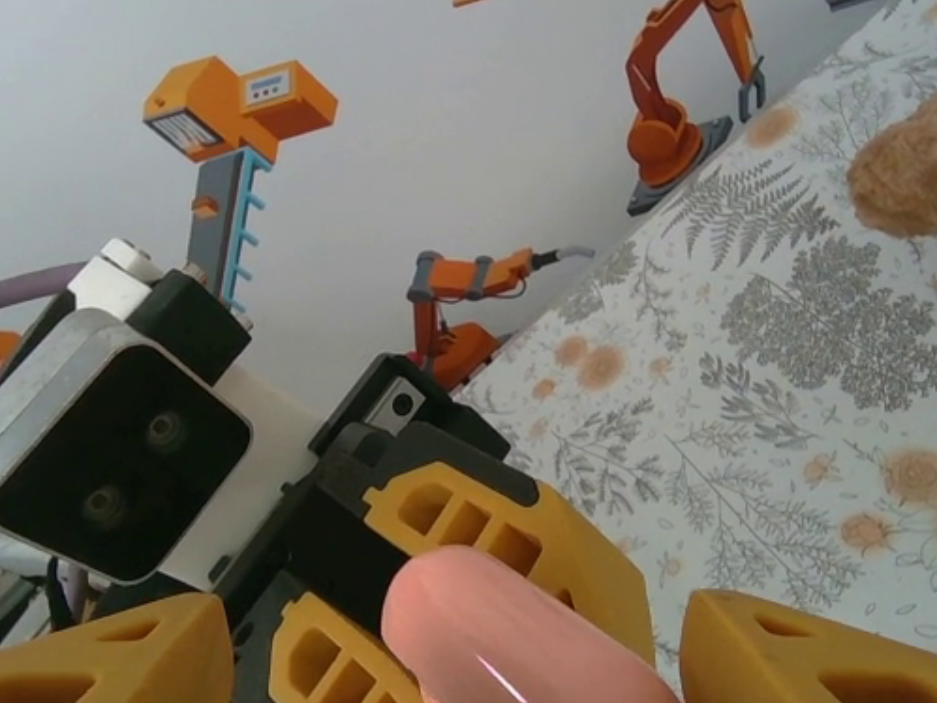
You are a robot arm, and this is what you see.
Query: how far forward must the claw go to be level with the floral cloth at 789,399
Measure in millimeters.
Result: 324 millimeters
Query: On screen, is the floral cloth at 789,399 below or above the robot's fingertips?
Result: Above
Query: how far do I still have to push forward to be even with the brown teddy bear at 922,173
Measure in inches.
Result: 11.3 inches
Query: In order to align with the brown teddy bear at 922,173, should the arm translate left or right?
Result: Right
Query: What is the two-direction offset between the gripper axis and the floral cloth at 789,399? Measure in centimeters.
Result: 20.6 centimeters to the right, 14.9 centimeters down
